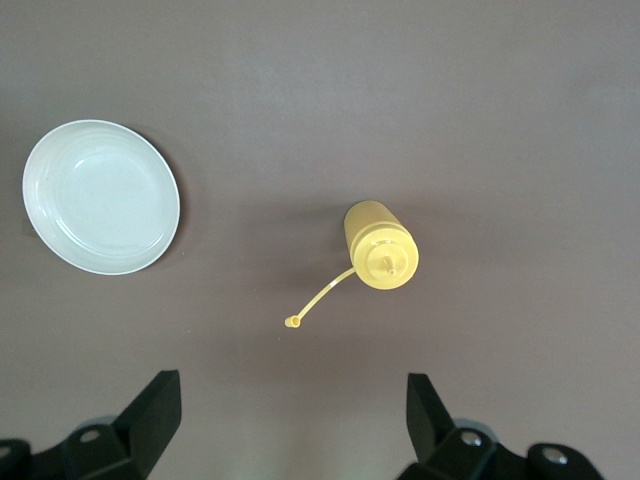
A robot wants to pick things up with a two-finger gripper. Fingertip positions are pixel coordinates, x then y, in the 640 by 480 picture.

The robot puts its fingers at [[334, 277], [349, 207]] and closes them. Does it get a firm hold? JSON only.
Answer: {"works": false, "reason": "slips"}

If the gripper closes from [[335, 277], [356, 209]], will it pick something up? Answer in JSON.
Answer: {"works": false, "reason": "slips"}

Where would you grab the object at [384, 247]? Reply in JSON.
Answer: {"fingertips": [[345, 274], [422, 235]]}

